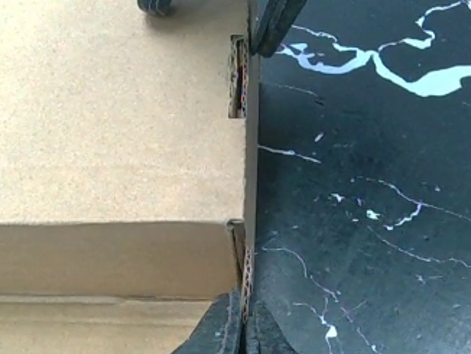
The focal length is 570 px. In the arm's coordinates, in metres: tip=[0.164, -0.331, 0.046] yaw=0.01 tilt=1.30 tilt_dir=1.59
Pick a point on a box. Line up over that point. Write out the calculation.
Box: at (26, 153)
Spot straight below the gripper: (246, 347)
Offset right in the image ~ -0.058 m
Offset up in the image ~ 0.038 m
Image right, in the arm's axes = (cos(yaw), sin(yaw)) = (cos(0.01), sin(0.01)) = (1.000, 0.010)
Image up, in the arm's axes = (-sin(yaw), cos(yaw)) = (-0.010, 1.000)
Move = offset right * image right + offset up * image up = -0.058 * (1.000, 0.010) + 0.038 * (-0.010, 1.000) = (-0.058, 0.037) m
Goal = tip + move = (0.164, -0.331) + (-0.058, 0.037) = (0.106, -0.294) m
Length of the move = sqrt((-0.058)**2 + 0.037**2) = 0.069 m
Lined up before moving (within 0.02 m)? 0.069 >= 0.02, so no
